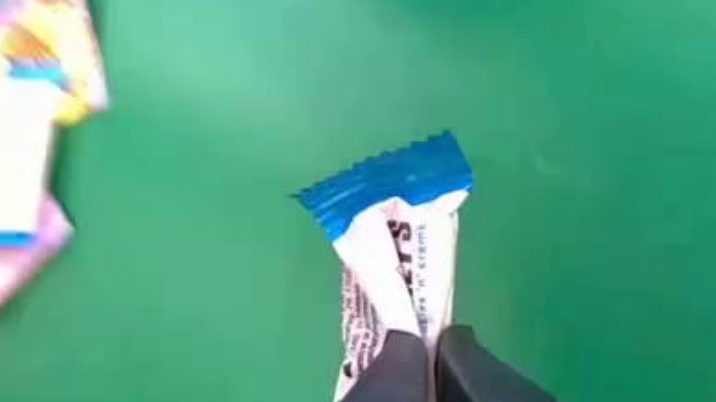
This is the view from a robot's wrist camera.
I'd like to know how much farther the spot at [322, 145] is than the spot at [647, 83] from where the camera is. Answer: 4.8 centimetres
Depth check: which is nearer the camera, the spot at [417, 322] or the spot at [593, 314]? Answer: the spot at [417, 322]
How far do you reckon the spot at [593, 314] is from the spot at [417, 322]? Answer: 9.5 centimetres
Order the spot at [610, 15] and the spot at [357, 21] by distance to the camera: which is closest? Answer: the spot at [610, 15]
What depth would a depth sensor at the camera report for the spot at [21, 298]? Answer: 29.3 centimetres
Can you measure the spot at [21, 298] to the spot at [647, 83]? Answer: 28.9 centimetres
